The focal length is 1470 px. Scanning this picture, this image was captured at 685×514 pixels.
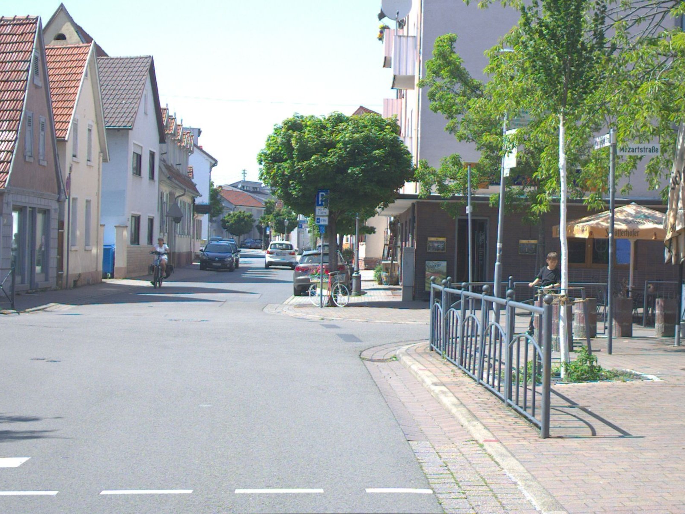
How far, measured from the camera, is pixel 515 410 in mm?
12635

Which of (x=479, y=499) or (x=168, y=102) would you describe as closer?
(x=479, y=499)

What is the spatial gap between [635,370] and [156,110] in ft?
150

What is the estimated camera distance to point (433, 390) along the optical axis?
15.4 m

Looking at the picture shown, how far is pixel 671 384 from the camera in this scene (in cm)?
1456

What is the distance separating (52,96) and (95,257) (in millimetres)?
8351

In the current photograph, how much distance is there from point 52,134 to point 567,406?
99.8 ft

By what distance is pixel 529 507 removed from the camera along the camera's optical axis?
8.08 metres

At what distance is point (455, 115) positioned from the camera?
40355mm

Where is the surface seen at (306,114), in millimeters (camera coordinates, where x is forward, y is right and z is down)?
(38942, -951, -3754)

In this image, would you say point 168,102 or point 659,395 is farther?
point 168,102

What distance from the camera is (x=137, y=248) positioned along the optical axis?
5667 cm

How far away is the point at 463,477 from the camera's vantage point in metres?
9.11

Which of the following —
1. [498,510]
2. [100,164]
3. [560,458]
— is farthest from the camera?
[100,164]

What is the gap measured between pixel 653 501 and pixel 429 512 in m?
1.31

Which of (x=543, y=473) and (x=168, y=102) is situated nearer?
(x=543, y=473)

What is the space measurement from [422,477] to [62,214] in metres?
35.4

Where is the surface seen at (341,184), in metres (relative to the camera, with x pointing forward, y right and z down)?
(37.40, -0.02, -1.84)

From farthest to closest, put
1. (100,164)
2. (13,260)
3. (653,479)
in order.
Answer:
(100,164) → (13,260) → (653,479)

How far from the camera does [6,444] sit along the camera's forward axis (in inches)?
431

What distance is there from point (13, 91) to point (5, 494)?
3227 centimetres

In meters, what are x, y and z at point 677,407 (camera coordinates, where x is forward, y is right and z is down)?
(12.62, 2.89, 1.29)

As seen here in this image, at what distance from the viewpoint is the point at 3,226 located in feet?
119
